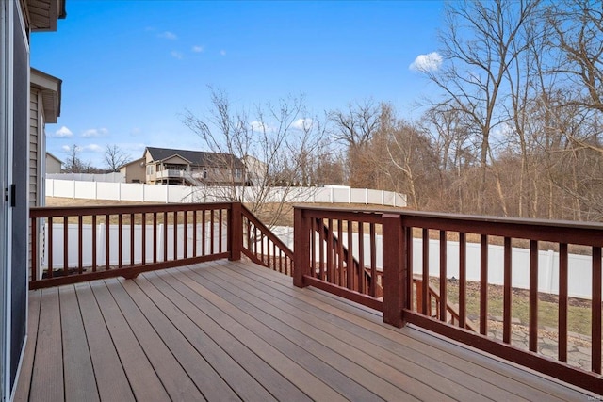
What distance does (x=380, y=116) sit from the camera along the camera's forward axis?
1697cm

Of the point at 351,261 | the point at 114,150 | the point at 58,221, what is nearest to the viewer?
the point at 351,261

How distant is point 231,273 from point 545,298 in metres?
7.62

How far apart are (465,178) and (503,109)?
251 centimetres

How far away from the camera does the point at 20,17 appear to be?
1786mm

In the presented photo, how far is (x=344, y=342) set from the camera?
2.21 m

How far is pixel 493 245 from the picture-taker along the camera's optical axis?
28.2ft

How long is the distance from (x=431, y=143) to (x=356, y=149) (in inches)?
199

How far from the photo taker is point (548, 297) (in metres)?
7.58

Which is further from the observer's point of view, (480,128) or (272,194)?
(480,128)

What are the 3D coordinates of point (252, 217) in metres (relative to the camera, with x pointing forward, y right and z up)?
(4.73, -0.71, -0.23)

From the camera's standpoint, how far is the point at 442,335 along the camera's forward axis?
2.23 meters

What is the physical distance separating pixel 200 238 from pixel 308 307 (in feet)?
21.9

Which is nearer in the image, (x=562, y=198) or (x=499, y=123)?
(x=562, y=198)

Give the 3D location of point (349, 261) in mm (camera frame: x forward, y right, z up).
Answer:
(3043, 447, -566)

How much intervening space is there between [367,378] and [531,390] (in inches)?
31.9

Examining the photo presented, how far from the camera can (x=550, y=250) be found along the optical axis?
7762mm

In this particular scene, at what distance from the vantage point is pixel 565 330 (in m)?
1.68

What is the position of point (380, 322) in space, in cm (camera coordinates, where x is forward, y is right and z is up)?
(252, 61, -95)

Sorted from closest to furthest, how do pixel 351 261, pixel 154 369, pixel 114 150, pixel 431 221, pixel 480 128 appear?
pixel 154 369, pixel 431 221, pixel 351 261, pixel 480 128, pixel 114 150

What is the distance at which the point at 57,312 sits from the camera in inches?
107

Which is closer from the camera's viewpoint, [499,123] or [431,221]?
[431,221]

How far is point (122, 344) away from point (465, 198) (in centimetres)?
1183
